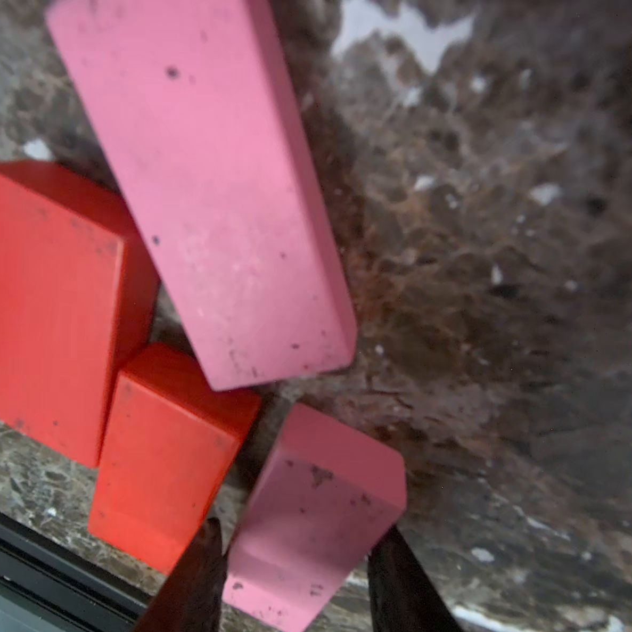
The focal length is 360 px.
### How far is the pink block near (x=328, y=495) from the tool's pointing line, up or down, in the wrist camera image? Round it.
1 in up

